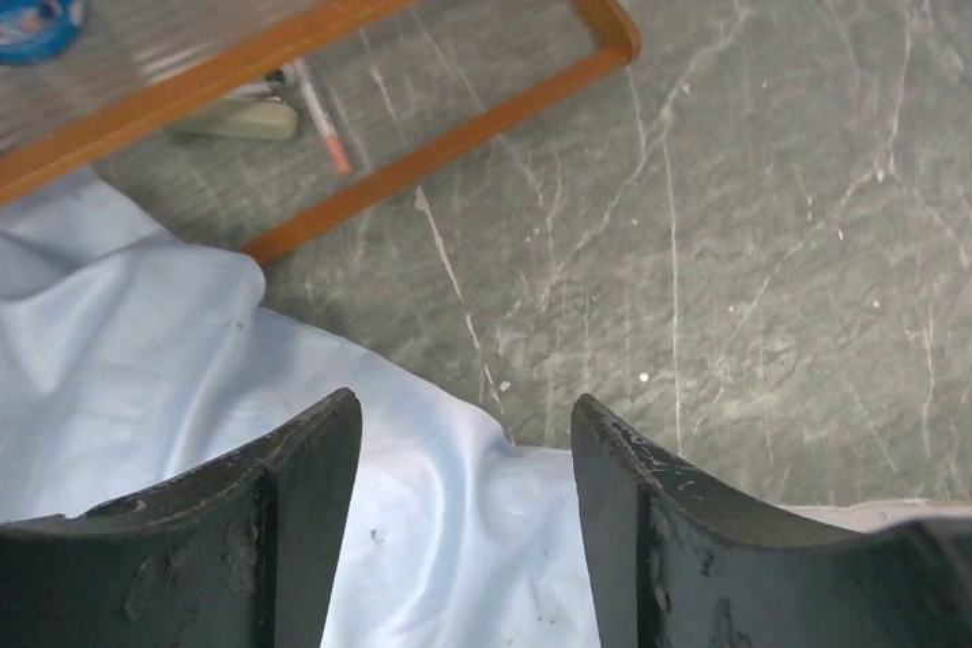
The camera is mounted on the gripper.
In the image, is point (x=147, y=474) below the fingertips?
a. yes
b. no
a.
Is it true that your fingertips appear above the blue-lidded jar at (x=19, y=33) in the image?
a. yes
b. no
b.
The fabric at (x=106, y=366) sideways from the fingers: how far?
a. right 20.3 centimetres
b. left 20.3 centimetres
b.
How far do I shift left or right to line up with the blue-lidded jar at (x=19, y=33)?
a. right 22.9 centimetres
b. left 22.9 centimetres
b.
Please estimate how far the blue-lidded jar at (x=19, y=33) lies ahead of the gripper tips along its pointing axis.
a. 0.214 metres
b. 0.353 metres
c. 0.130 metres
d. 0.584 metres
a.
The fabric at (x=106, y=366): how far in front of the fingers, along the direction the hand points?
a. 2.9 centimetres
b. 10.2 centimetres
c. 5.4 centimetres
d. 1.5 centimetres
b.
